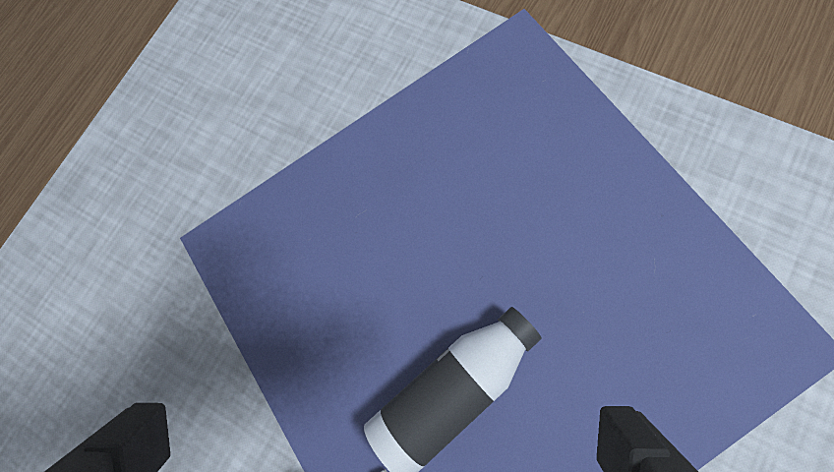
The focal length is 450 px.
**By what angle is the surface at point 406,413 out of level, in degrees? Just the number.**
26

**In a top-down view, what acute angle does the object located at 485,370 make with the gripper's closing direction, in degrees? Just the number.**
42

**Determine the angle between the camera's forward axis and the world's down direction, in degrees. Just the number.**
15

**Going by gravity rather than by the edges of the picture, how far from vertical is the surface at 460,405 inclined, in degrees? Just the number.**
66

